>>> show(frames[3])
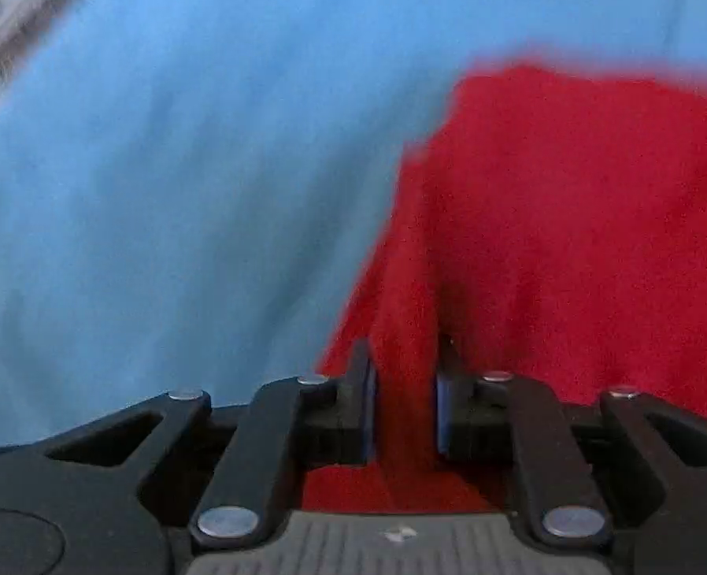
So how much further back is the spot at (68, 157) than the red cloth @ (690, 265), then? 206 mm.
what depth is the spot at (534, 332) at 155 mm.
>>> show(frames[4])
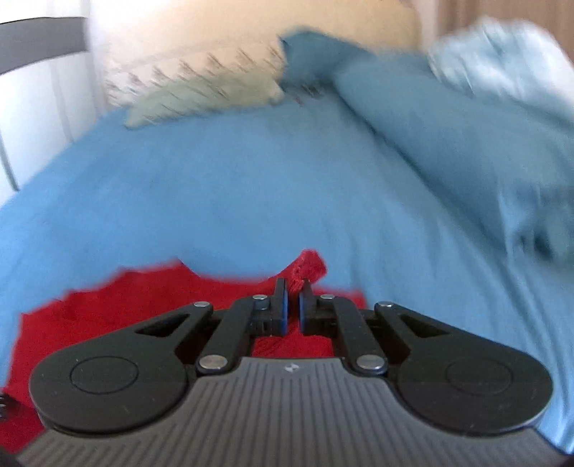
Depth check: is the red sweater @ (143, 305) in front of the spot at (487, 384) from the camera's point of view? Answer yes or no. No.
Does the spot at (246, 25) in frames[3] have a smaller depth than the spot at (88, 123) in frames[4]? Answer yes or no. Yes.
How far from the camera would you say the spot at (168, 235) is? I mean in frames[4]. 341 mm.
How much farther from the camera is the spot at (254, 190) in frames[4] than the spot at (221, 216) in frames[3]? 152 mm.
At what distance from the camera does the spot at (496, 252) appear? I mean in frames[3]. 166 mm.
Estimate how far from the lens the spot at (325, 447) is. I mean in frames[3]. 93 mm.
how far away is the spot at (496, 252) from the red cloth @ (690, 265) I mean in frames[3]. 57 mm.
